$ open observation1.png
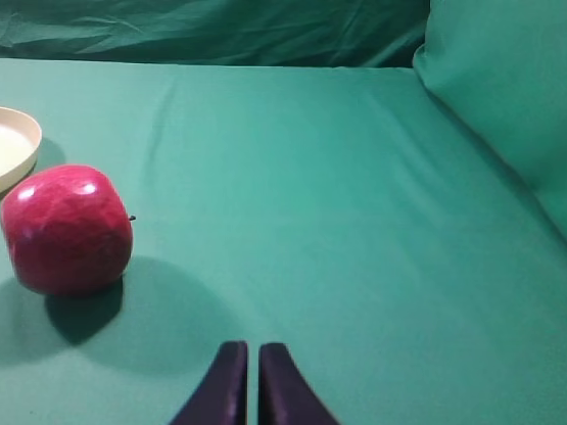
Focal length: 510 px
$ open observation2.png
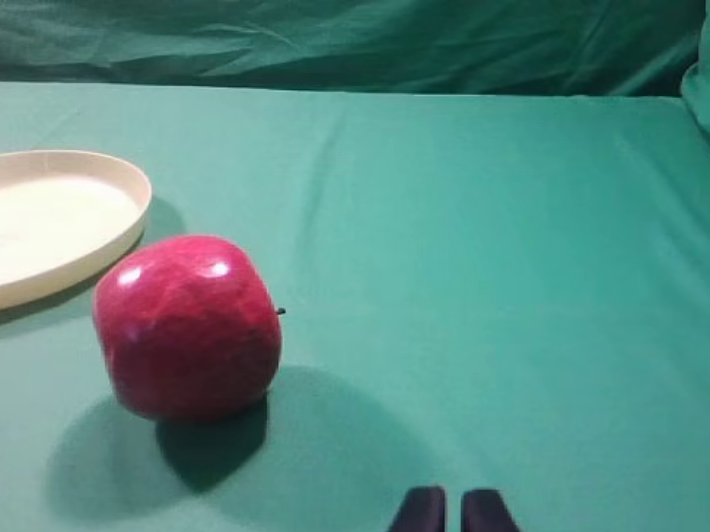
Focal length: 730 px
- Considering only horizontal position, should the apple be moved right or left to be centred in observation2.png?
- right
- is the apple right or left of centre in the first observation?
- left
